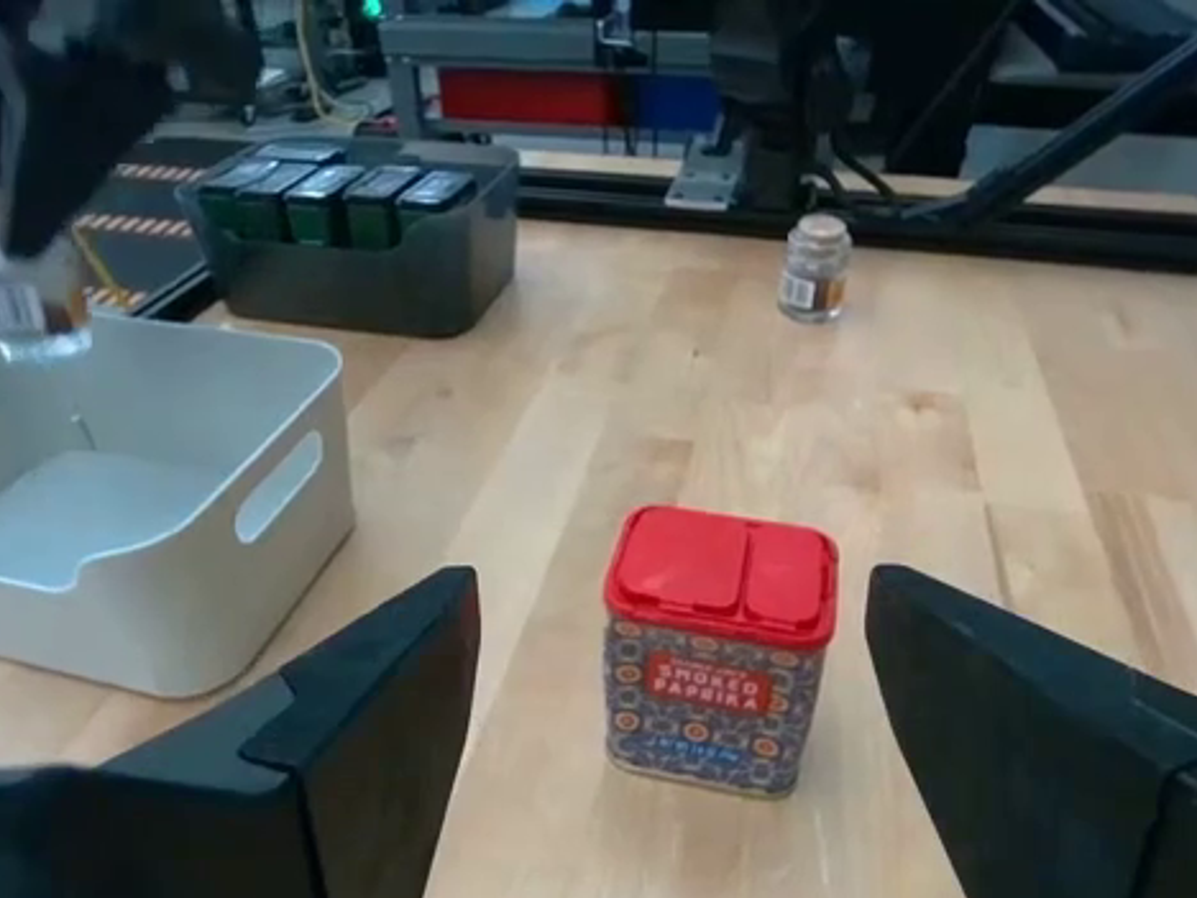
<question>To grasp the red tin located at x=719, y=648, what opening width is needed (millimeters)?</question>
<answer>About 63 mm.</answer>
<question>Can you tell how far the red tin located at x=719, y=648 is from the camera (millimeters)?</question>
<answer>Roughly 234 mm from the viewpoint.</answer>
